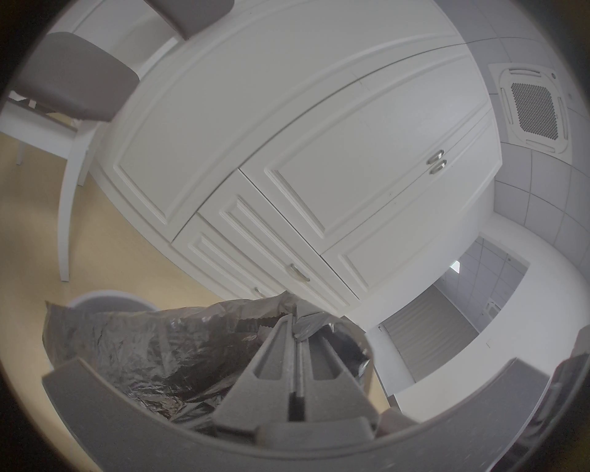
Checking: how far is the surface at x=231, y=295 from my camera right now (centimetres)? Reply in plain English. 62.3 centimeters from the camera.
I wonder if the surface at x=427, y=144 is further away from the camera than the surface at x=356, y=318. no
Guess how far the surface at x=169, y=282 is from the lens. In centimetres, please. Reply in plain English. Maybe 46.4 centimeters.
What's the spatial distance between the surface at x=427, y=144 and the surface at x=356, y=318 (centimetres)? Reply in plain English. Roughly 194.2 centimeters.
Please report the distance between the lens and the surface at x=269, y=175. In centimetres, please. Reply in plain English. It's about 43.2 centimeters away.
how far away is the surface at x=301, y=129 from the surface at x=169, y=282
In centimetres, please. Reply in plain English. About 65.4 centimeters.
